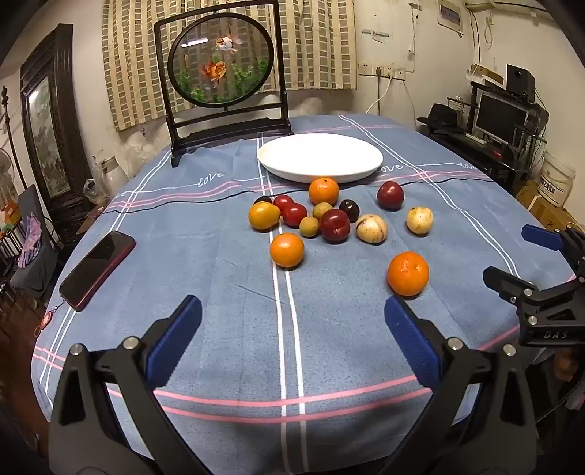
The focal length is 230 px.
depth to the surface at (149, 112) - 37.2 in.
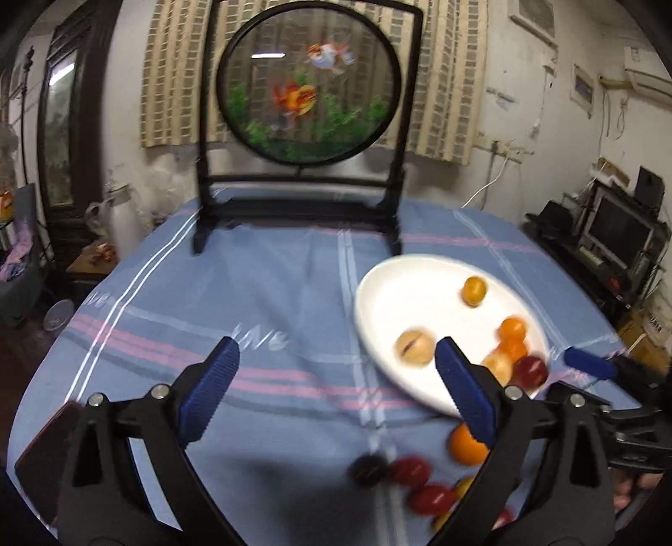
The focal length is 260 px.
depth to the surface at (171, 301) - 10.7 in.
